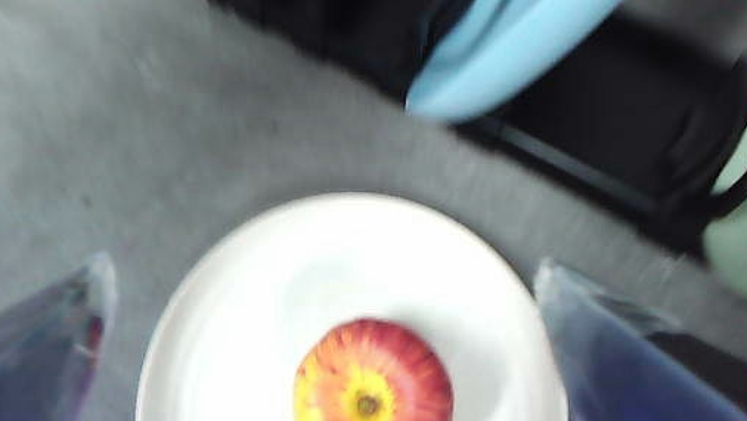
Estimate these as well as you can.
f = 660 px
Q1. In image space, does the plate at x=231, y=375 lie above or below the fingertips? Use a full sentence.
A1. The plate at x=231, y=375 appears below the fingertips in the image.

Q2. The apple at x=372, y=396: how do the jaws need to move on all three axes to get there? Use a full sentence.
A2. The fingertips need to go 1.8 cm to the right, 12.0 cm down and 10.2 cm forward.

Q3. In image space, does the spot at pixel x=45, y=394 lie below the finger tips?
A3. Yes.

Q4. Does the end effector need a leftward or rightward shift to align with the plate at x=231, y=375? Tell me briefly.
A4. Looks like left.

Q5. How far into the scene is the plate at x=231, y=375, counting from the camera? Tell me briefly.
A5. It's 33.8 cm away.

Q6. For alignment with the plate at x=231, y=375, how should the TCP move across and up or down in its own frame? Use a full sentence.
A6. It's 4.9 cm to the left and 15.7 cm down in the gripper's frame.

